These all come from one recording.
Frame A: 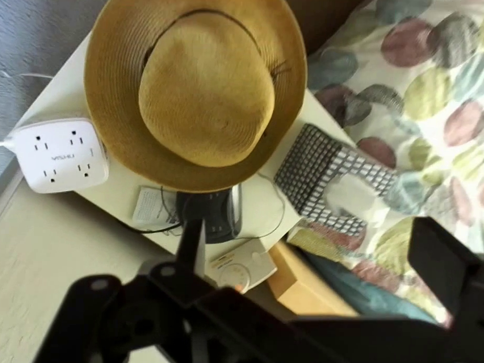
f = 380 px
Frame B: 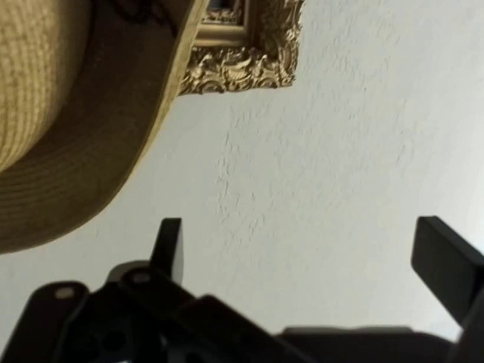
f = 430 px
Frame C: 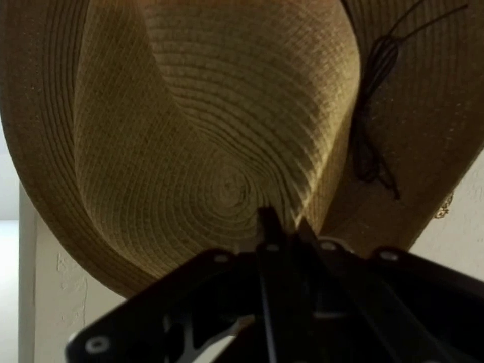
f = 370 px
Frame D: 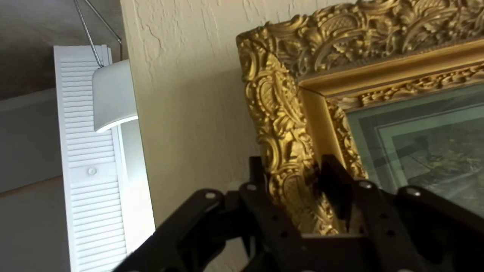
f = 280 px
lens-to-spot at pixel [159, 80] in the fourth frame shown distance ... 9.3in
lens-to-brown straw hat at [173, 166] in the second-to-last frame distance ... 7.3in
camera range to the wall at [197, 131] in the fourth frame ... 8.8in
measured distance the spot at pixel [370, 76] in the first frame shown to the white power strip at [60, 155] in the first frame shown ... 29.8in
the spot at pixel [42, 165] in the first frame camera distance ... 20.6in
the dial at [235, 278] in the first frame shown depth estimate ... 25.5in
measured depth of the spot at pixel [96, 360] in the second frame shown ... 4.4in
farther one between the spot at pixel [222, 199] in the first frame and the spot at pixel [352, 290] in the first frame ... the spot at pixel [352, 290] in the first frame
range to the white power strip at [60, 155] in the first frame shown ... 20.6in
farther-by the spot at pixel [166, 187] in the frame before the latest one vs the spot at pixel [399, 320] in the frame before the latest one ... 3.9in
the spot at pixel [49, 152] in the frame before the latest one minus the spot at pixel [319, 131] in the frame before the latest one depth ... 2.4in
